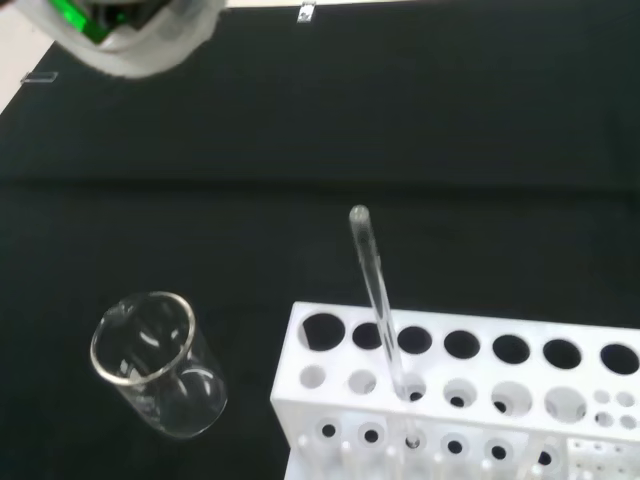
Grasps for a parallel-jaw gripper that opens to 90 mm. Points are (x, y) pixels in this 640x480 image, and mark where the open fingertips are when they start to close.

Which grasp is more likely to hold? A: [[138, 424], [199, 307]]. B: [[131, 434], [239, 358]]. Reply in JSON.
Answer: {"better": "A", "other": "slips"}

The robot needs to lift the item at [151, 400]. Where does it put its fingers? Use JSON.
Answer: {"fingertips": [[96, 397], [214, 319]]}

